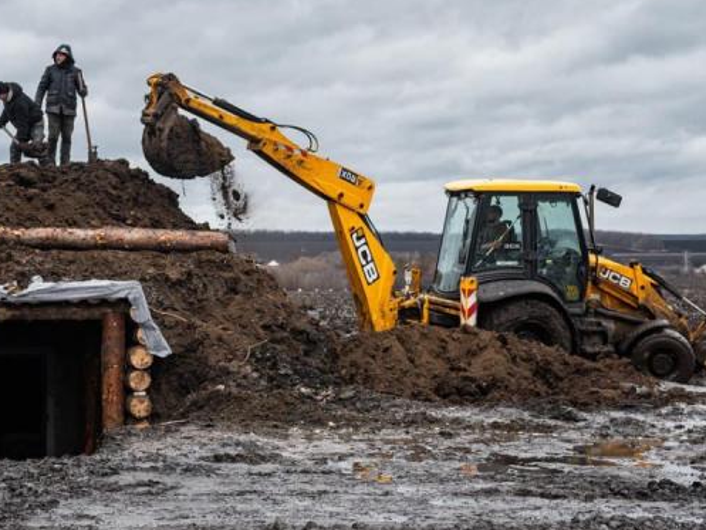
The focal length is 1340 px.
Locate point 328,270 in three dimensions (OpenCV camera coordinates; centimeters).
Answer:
(-115, 27, 6393)

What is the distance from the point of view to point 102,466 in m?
10.6

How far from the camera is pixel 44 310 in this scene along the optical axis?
13529 mm

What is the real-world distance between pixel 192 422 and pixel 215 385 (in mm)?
823

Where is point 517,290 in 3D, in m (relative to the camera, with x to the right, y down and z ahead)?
(2.02, 0.31, 16.52)

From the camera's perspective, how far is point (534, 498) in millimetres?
9514

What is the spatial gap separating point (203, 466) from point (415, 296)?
7902mm

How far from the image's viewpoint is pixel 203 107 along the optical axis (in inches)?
650

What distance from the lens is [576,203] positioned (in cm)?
1707

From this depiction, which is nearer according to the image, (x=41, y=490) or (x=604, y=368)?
(x=41, y=490)

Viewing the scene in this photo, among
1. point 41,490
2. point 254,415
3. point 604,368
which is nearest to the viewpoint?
point 41,490

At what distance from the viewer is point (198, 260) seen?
15.7m

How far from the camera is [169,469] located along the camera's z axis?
1070 centimetres

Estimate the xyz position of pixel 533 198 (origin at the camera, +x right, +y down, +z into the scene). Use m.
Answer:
(2.26, -0.84, 16.87)

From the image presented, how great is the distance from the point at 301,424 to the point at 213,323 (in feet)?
6.83

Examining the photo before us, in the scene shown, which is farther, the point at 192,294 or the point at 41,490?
the point at 192,294

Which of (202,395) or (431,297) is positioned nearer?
(202,395)

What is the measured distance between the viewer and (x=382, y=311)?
17.4 metres

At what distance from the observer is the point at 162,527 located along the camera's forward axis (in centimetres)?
817

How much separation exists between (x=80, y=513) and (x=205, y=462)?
2.53 meters

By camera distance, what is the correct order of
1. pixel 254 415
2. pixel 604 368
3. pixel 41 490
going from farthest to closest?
pixel 604 368 → pixel 254 415 → pixel 41 490

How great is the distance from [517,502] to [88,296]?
19.0 ft

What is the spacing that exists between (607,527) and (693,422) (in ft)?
19.7
